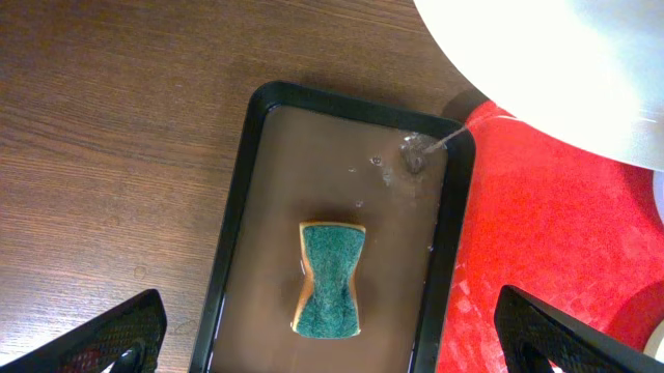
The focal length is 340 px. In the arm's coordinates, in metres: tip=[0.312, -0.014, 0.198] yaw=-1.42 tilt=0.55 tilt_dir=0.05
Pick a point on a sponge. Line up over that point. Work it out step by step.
Sponge: pixel (326, 319)
Spot straight below the gripper: (317, 248)
Error right in the image ≈ 0.008 m
Error up in the image ≈ -0.056 m
Image right, in the arm's axes = (cos(yaw), sin(yaw)) = (cos(-1.42), sin(-1.42)) = (0.150, -0.989)
Image up, in the arm's axes = (-sin(yaw), cos(yaw)) = (0.989, 0.150)
Move = error right × image right + error up × image up = 0.008 × (0.150, -0.989) + (-0.056) × (0.989, 0.150) = (-0.054, -0.016) m
Target = tip + move = (0.312, -0.014) + (-0.054, -0.016) = (0.258, -0.030) m
Length of the move = √((-0.054)² + (-0.016)²) = 0.056 m
Lined up already (within 0.02 m)? 0.056 ≥ 0.02, so no
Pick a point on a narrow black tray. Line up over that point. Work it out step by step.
Narrow black tray: pixel (277, 93)
Spot straight below the gripper: (317, 248)
Error right in the image ≈ -0.036 m
Error up in the image ≈ 0.128 m
Image right, in the arm's axes = (cos(yaw), sin(yaw)) = (cos(-1.42), sin(-1.42)) = (0.150, -0.989)
Image up, in the arm's axes = (-sin(yaw), cos(yaw)) = (0.989, 0.150)
Move = error right × image right + error up × image up = -0.036 × (0.150, -0.989) + 0.128 × (0.989, 0.150) = (0.121, 0.055) m
Target = tip + move = (0.312, -0.014) + (0.121, 0.055) = (0.433, 0.041) m
Length of the move = √(0.121² + 0.055²) = 0.133 m
Lined up already (within 0.02 m)? 0.133 ≥ 0.02, so no
